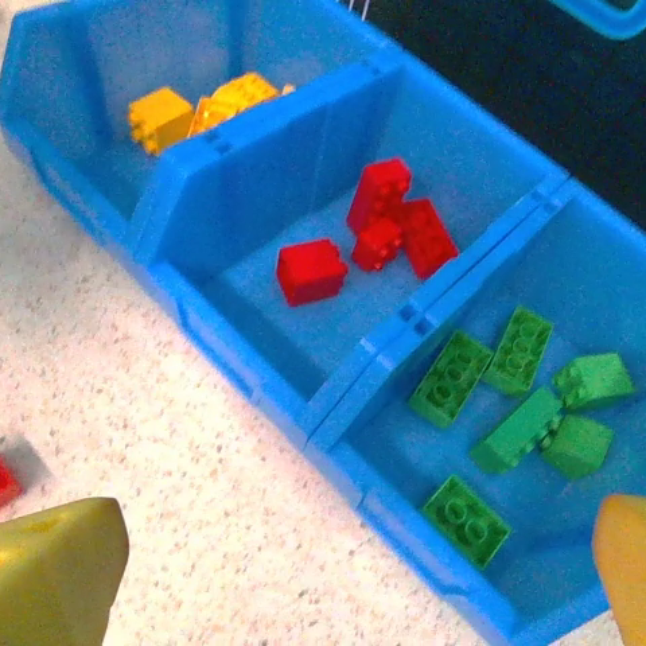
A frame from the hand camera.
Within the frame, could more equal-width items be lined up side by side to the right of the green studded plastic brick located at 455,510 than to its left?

no

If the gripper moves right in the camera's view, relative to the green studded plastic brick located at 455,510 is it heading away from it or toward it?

toward it

